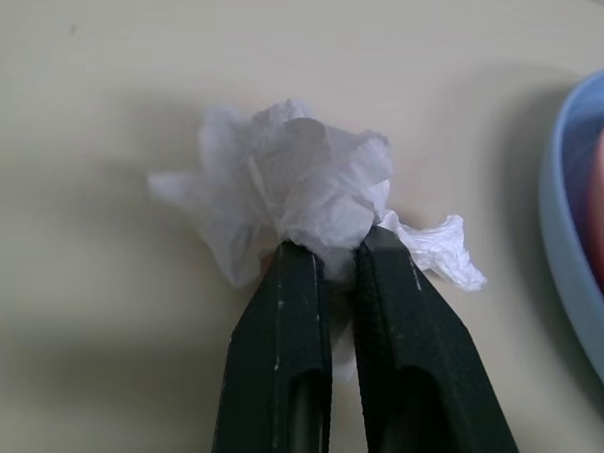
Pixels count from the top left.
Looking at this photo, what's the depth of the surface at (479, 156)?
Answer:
17 cm
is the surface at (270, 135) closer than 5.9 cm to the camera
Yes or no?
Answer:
no
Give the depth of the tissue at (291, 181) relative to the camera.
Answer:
9 cm
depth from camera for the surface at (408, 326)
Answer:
6 cm
